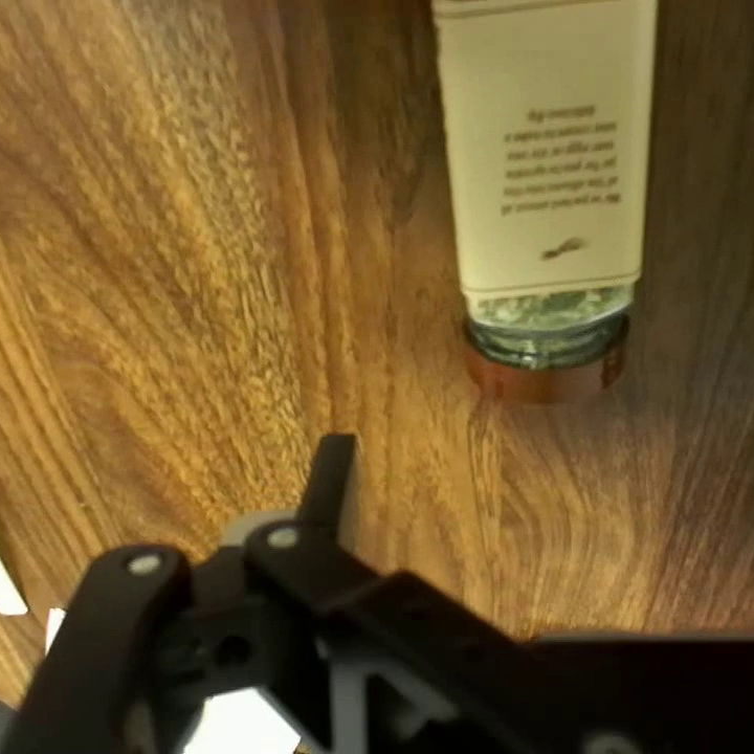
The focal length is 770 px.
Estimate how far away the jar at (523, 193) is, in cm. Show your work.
Physical size: about 4.2 cm
Opposite edges: (451, 193), (646, 193)
Size in the image = 646 - 451 = 195 px
Depth = focal length * physical size / size in the image = 770 * 4.2 / 195 = 16.6 cm
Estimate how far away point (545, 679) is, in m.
0.08
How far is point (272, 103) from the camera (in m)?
0.19
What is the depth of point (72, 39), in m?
0.18
